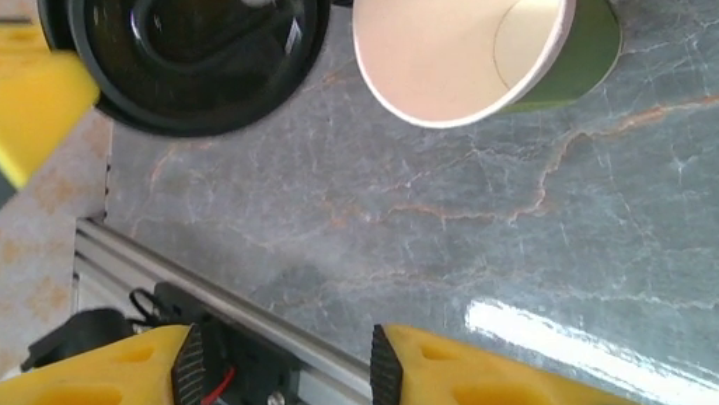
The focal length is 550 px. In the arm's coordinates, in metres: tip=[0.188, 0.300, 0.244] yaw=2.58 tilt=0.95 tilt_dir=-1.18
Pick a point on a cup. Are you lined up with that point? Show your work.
Cup: pixel (480, 21)
Spot straight below the gripper: (666, 234)
Offset right in the picture ≈ -0.074 m
Offset up in the picture ≈ 0.106 m
Picture right, in the arm's axes = (cos(yaw), sin(yaw)) = (cos(2.58), sin(2.58)) = (-0.846, 0.533)
Picture up, in the arm's axes = (-sin(yaw), cos(yaw)) = (-0.533, -0.846)
Move = offset right · picture right + offset up · picture up = -0.074 · (-0.846, 0.533) + 0.106 · (-0.533, -0.846) = (0.006, -0.129) m
New position = tip + move = (0.188, 0.300) + (0.006, -0.129) = (0.194, 0.171) m
Length of the move = √(0.006² + (-0.129)²) = 0.129 m
Lined up (within 0.02 m)? 0.129 ≥ 0.02, so no
